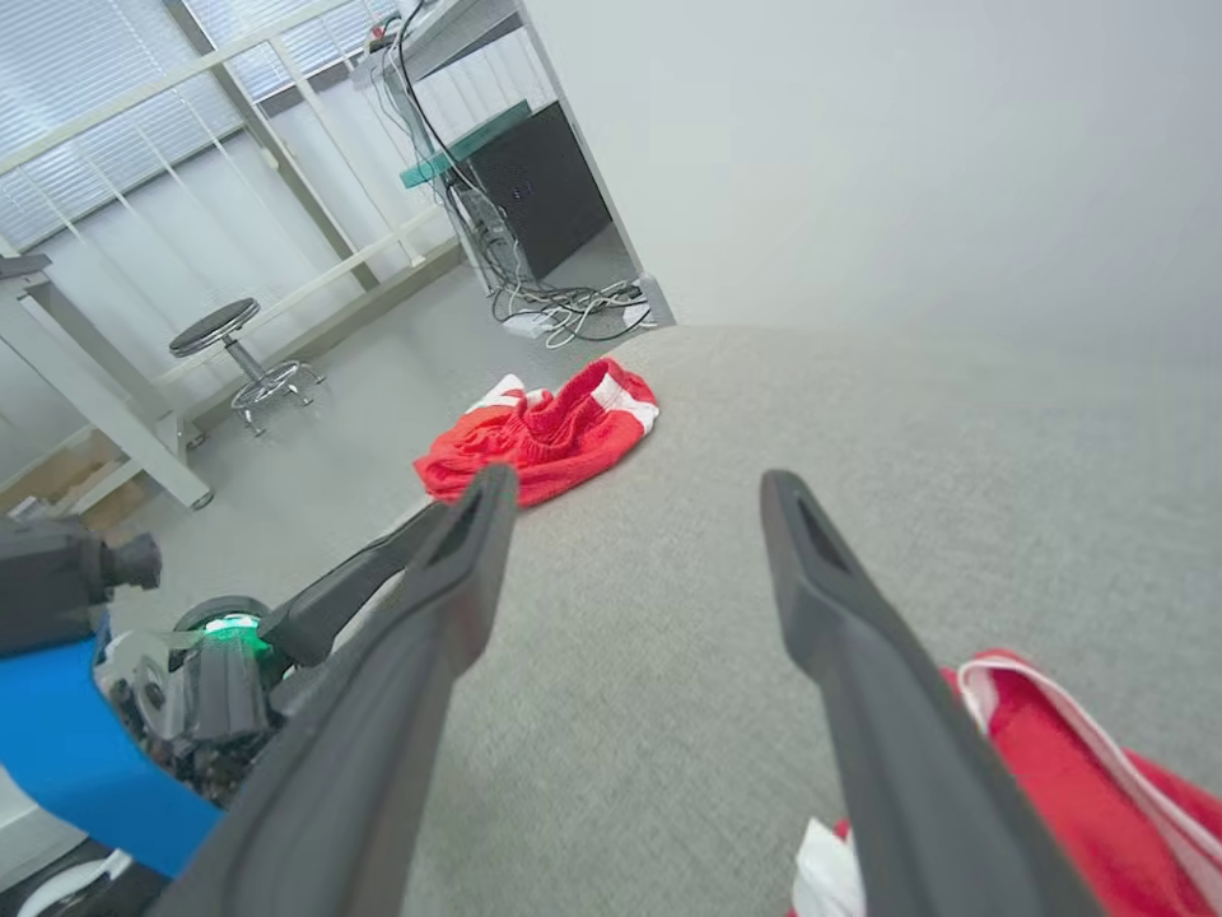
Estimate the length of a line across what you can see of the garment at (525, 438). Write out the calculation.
True size ~ 18.0 cm
Opposite edges: (428, 489), (640, 378)
Apparent size = sqrt((640 - 428)**2 + (489 - 378)**2) = 239 px
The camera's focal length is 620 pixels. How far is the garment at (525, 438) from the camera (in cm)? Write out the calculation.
Depth = focal length * true size / apparent size = 620 * 18.0 / 239 = 46.7 cm
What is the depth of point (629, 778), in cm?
26.4
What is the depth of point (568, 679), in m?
0.318
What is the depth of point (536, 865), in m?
0.256
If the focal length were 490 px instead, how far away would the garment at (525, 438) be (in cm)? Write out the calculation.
Depth = focal length * true size / apparent size = 490 * 18.0 / 239 = 36.9 cm
